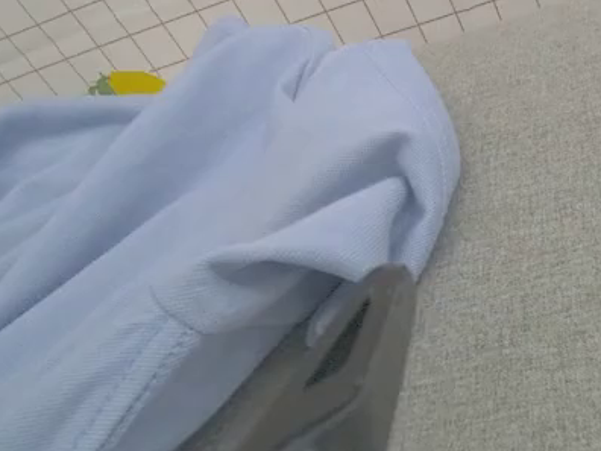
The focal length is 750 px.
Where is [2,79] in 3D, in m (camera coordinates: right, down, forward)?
(-0.372, -0.190, 1.114)

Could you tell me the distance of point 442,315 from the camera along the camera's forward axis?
208 mm

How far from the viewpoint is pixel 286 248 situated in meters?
0.198

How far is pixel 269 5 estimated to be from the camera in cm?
93.6

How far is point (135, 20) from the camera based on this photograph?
3.287 ft

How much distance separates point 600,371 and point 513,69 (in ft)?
0.576

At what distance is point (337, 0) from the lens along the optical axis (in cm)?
90.7

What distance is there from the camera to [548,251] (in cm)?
20.7

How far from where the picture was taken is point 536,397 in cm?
17.0

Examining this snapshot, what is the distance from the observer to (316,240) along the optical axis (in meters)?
0.199

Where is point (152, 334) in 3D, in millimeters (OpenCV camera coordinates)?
(-35, 27, 204)

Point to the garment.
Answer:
(17, 284)
